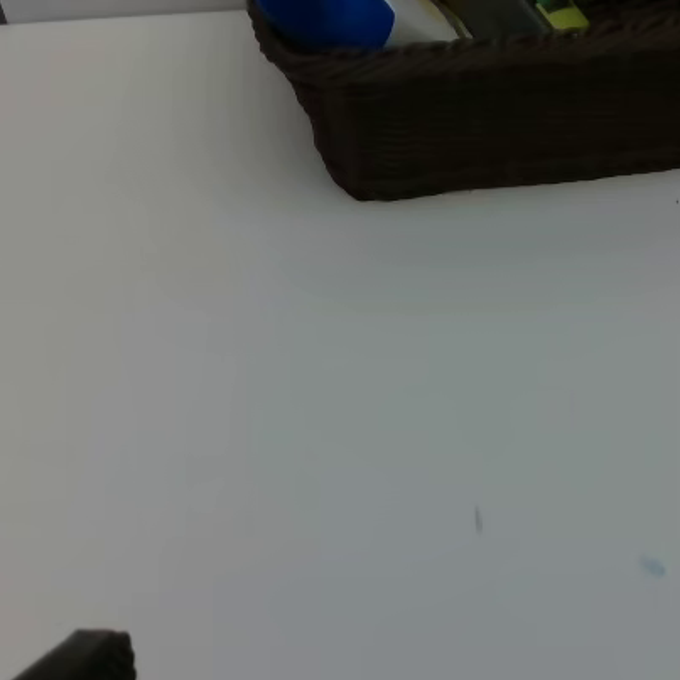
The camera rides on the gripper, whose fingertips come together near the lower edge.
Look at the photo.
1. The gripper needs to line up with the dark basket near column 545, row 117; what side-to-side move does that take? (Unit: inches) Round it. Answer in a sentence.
Centering the tool tip on the dark basket near column 545, row 117 calls for a sideways translation of 2 inches right.
